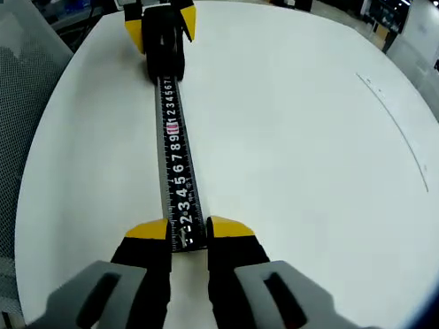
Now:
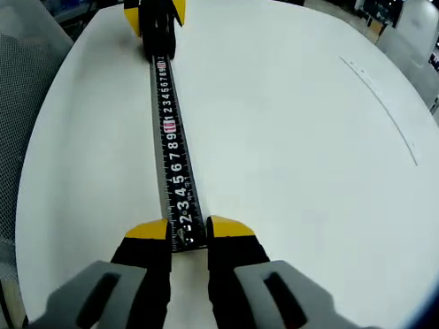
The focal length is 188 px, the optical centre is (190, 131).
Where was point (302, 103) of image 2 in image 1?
[319, 129]
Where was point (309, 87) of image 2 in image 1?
[326, 110]
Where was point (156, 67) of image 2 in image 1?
[160, 88]
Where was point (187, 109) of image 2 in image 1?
[195, 140]
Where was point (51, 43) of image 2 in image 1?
[50, 54]
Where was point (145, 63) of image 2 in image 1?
[149, 81]
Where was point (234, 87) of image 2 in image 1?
[248, 112]
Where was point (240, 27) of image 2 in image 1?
[251, 39]
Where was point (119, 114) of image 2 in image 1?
[118, 144]
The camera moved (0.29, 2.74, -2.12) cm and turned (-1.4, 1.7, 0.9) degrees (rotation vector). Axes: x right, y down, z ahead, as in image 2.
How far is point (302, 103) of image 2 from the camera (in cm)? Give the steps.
In image 1: (319, 129)
Lens distortion: too large to triangulate
Depth: about 20.7 cm
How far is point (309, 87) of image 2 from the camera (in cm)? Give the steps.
In image 1: (326, 110)
Lens distortion: too large to triangulate
Depth: about 22.6 cm
